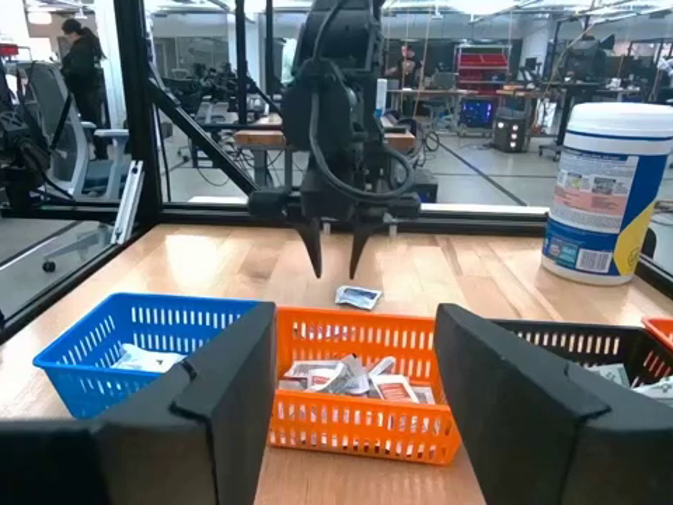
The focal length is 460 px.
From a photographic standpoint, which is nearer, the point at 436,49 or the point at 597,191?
the point at 597,191

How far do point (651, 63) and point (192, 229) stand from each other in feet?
14.478

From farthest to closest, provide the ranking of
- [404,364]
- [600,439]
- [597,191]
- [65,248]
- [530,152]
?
[530,152] > [65,248] > [597,191] > [404,364] > [600,439]

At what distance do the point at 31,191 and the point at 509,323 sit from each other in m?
0.810

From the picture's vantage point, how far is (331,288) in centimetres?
56.8

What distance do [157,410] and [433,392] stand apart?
0.358 m

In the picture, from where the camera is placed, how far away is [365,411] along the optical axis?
30.0cm

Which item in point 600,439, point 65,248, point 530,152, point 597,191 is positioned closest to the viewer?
point 600,439

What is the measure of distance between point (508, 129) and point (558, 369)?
4.192 metres

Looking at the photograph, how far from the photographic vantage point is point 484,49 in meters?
3.945

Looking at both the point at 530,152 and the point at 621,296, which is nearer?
the point at 621,296

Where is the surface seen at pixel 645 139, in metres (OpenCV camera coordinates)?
(0.327, -0.120, 0.504)

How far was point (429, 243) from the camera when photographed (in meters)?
0.722

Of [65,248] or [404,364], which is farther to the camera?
[65,248]

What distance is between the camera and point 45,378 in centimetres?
38.3

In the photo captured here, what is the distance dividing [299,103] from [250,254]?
1.062 feet

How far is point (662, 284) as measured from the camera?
22.93 inches

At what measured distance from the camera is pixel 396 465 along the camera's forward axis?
31.2 cm

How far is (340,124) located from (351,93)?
1.08 inches

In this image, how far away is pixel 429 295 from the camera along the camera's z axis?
21.97 inches

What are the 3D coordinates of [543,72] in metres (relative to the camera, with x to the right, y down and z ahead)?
(1.730, -1.513, 3.937)

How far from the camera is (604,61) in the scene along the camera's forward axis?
147.90 inches

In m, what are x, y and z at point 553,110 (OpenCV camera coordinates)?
(1.766, -1.165, 3.843)
